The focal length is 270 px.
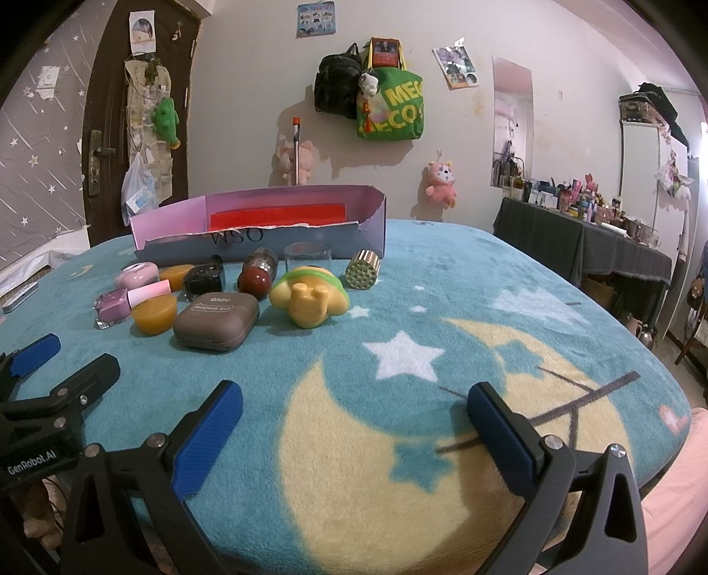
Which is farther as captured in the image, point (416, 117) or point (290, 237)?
point (416, 117)

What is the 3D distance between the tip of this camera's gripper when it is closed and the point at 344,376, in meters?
0.007

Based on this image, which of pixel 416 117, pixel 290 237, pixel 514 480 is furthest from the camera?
pixel 416 117

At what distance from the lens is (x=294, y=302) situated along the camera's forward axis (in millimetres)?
148

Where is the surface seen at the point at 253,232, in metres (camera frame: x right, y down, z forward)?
(-0.101, -0.075, 0.251)

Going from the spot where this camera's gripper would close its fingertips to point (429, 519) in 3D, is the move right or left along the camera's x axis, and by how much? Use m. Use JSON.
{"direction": "right", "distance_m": 0.023}

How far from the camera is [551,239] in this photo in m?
0.933

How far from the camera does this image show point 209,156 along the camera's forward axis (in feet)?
3.900

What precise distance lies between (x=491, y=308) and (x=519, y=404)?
0.099m

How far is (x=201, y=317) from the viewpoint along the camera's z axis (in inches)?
5.45

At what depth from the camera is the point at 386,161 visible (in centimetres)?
125.8

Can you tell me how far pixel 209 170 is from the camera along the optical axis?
123.0cm

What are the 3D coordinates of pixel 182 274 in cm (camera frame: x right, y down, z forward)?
(-15.4, -2.9, 20.8)

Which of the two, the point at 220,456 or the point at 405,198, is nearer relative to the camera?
the point at 220,456

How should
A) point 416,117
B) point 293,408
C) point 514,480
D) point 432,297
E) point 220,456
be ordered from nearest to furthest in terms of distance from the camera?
point 514,480 < point 220,456 < point 293,408 < point 432,297 < point 416,117

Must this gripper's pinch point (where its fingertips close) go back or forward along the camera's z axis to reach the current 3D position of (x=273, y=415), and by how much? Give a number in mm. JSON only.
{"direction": "back", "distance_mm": 25}

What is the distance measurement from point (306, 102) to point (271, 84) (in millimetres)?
240

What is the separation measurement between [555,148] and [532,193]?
0.452m

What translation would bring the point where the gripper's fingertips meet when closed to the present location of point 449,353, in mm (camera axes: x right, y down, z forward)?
(52, -11, 14)

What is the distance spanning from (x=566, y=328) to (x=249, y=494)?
22.3 centimetres

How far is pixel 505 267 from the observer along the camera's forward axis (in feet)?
0.924

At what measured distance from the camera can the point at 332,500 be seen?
72 millimetres

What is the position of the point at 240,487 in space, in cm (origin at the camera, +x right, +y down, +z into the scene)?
(-4.0, 6.2, 7.3)

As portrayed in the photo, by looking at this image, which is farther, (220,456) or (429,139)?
(429,139)

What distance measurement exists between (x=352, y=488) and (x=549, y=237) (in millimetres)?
1279

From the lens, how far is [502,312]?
0.183 meters

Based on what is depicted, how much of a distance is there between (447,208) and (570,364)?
1431mm
